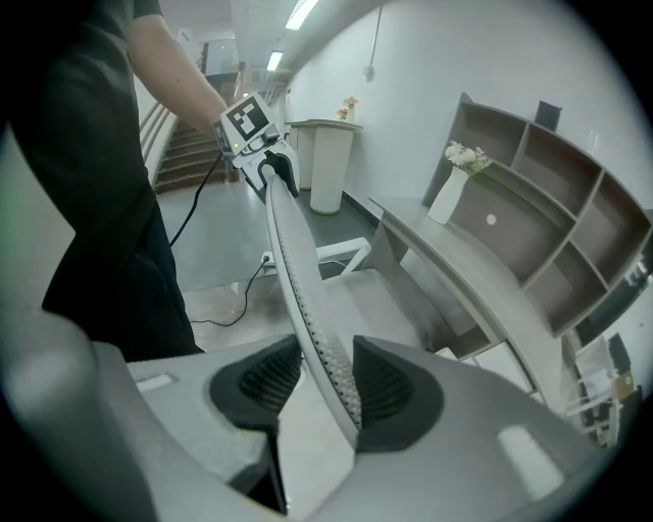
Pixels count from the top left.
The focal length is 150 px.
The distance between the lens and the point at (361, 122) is 1158 millimetres.
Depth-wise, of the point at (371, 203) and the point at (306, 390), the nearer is the point at (306, 390).
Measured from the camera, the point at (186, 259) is 814 millimetres away.
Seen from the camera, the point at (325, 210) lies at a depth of 1386 millimetres.
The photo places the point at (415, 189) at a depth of 901 millimetres.
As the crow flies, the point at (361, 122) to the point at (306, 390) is 2109 millimetres.
